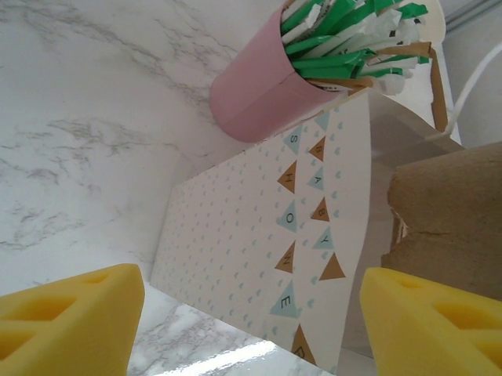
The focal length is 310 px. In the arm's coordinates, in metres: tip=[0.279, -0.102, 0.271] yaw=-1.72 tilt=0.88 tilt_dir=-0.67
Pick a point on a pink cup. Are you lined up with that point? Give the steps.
Pink cup: pixel (259, 95)
Going straight down, the gripper lands at: (125, 262)
Gap right in the image ≈ 0.101 m
Gap up in the image ≈ 0.171 m
Image right, in the arm's axes = (cos(yaw), sin(yaw)) = (cos(-1.72), sin(-1.72)) = (-0.149, -0.989)
Image up, in the arm's axes = (-sin(yaw), cos(yaw)) = (0.989, -0.149)
Move = gap right × image right + gap up × image up = 0.101 × (-0.149, -0.989) + 0.171 × (0.989, -0.149) = (0.154, -0.125) m
Target = tip + move = (0.279, -0.102) + (0.154, -0.125) = (0.433, -0.227) m
Length of the move = √(0.154² + (-0.125)²) = 0.198 m
Lined up (within 0.02 m)? 0.198 ≥ 0.02, so no
